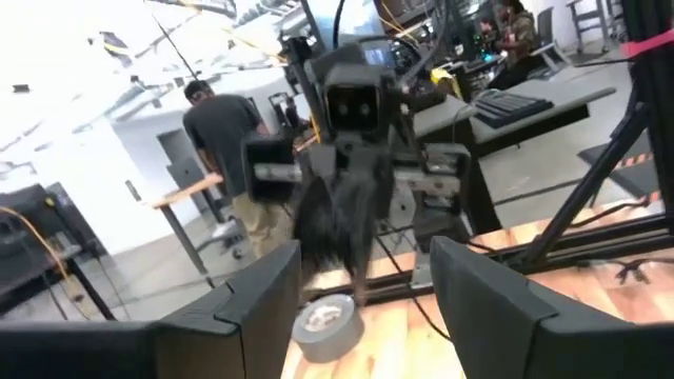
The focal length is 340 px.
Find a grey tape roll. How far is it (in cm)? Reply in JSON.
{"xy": [329, 326], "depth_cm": 63.7}
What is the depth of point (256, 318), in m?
0.062
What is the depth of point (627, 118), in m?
0.493
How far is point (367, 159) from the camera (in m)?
0.252
